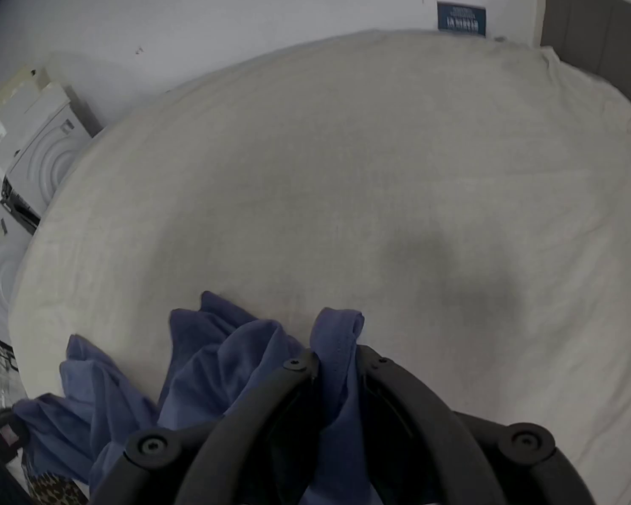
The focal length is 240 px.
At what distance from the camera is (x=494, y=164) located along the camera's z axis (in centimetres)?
16.8

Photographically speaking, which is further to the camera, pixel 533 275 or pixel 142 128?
pixel 142 128

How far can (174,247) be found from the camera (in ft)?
0.709

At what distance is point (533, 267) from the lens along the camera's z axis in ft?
0.402

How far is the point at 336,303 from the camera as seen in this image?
0.154m

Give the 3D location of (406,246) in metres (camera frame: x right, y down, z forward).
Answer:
(0.062, -0.004, 0.158)

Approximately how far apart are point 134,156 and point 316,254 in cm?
48.1

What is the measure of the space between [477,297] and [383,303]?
62mm

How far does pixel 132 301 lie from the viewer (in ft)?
0.659

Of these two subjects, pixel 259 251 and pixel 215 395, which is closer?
pixel 215 395

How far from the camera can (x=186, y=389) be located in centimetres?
13.0

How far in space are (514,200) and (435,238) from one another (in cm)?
8.4

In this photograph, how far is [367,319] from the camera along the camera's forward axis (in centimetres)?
14.4

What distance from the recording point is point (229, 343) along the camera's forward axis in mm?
141

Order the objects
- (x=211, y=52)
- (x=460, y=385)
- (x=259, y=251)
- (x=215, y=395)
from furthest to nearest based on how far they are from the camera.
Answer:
(x=211, y=52)
(x=259, y=251)
(x=215, y=395)
(x=460, y=385)

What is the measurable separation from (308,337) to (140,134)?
668mm

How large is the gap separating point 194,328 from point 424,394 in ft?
0.507

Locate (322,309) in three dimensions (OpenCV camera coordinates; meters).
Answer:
(0.004, 0.037, 0.151)

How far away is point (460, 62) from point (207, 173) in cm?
46.9

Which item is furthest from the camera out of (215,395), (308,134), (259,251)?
(308,134)

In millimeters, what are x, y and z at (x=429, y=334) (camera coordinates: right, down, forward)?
(67, 50, 129)

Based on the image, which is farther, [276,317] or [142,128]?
[142,128]

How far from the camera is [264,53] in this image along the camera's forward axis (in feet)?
2.259
